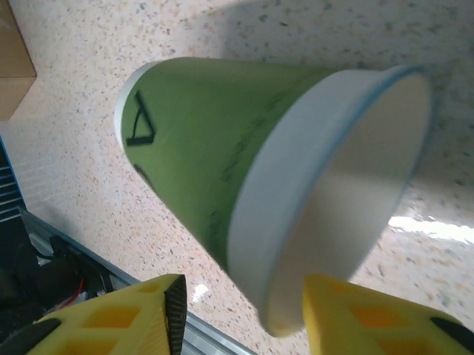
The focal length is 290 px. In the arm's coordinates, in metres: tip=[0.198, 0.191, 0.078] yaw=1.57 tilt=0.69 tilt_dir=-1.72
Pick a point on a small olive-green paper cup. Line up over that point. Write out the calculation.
Small olive-green paper cup: at (282, 163)
Spot straight below the gripper: (332, 209)
Gap right in the picture: about 0.016 m (as if seen from straight overhead; perspective puts the point's pixel left of the landing spot)
Gap up in the picture: about 0.046 m
Picture right, in the arm's axes = (cos(yaw), sin(yaw)) = (cos(1.57), sin(1.57)) = (0.001, 1.000)
Picture up, in the arm's axes = (-sin(yaw), cos(yaw)) = (-1.000, 0.001)
Move = gap right * picture right + gap up * picture up = 0.016 * (0.001, 1.000) + 0.046 * (-1.000, 0.001) = (-0.046, 0.016) m
Goal = tip + move = (0.198, 0.191) + (-0.046, 0.016) = (0.152, 0.207) m
Length of the move = sqrt((-0.046)^2 + 0.016^2) = 0.049 m
Lined up already (within 0.02 m)? 0.049 >= 0.02, so no
